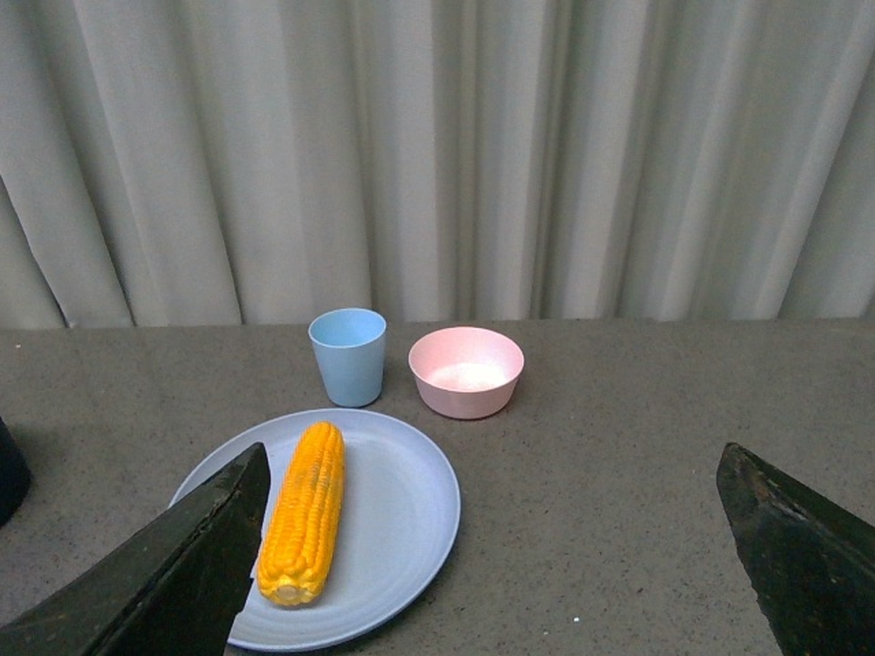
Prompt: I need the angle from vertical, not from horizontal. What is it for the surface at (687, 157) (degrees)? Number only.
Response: 0

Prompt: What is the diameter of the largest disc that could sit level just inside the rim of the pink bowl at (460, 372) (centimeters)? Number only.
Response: 11

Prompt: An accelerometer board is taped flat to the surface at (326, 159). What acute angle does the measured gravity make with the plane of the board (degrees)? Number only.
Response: 2

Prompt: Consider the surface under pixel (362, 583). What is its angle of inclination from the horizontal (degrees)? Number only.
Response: 2

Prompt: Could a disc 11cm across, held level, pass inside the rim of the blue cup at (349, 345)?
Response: no

